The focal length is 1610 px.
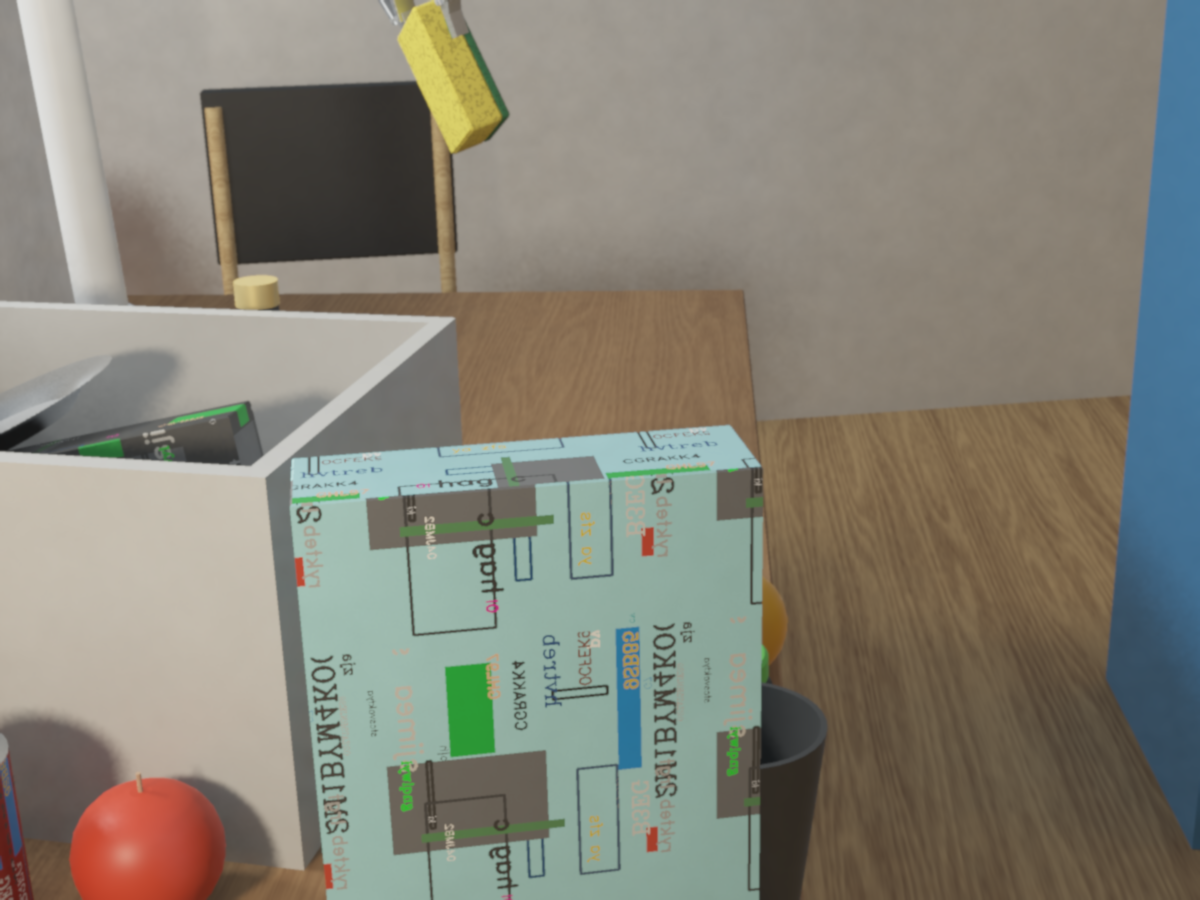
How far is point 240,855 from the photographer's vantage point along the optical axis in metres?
0.851

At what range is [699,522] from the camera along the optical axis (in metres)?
0.619

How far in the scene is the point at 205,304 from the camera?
6.571ft

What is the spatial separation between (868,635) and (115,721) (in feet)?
6.274

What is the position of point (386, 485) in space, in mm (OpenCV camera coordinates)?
(-80, 13, 606)

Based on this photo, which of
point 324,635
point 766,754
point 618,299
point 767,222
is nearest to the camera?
point 324,635

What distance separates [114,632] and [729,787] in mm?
344

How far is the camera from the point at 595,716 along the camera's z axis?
0.639 m

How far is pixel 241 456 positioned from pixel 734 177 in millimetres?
2655

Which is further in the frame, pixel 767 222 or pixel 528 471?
pixel 767 222

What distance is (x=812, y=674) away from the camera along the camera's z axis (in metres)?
2.494

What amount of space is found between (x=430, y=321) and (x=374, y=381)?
0.132 m

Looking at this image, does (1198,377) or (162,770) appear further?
(1198,377)

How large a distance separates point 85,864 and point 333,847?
19.9 cm

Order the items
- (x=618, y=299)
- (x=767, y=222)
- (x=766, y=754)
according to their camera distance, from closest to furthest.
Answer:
(x=766, y=754)
(x=618, y=299)
(x=767, y=222)

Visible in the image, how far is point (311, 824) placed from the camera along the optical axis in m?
0.851

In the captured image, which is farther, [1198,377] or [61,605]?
[1198,377]

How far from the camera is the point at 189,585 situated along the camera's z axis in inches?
31.55

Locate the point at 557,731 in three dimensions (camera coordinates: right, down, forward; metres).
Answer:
(-0.017, 0.112, 0.638)

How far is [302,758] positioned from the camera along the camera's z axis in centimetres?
83.5

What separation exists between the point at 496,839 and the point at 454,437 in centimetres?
44.4

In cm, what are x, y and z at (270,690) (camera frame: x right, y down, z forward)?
(-16.6, 12.1, 81.2)

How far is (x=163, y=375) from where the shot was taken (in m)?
1.094
